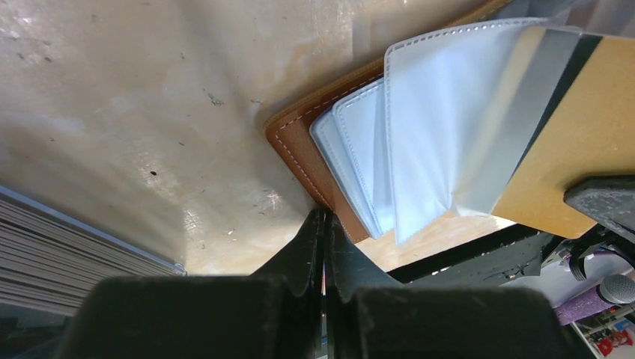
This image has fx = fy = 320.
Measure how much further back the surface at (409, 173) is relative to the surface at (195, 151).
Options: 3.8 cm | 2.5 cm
2.5 cm
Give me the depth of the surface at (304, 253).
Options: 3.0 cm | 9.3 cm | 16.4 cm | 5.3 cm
9.3 cm
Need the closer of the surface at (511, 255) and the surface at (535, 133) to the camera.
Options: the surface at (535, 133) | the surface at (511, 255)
the surface at (535, 133)
